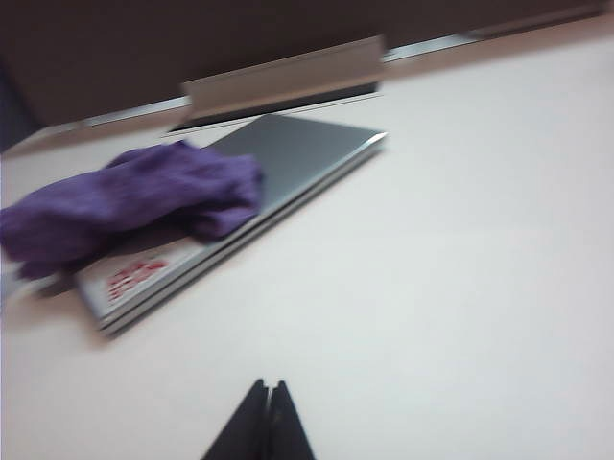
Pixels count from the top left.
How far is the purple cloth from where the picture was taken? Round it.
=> The distance between the lens and the purple cloth is 37 cm.
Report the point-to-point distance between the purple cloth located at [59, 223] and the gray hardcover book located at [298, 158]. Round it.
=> The vector from the purple cloth located at [59, 223] to the gray hardcover book located at [298, 158] has a length of 24 cm.
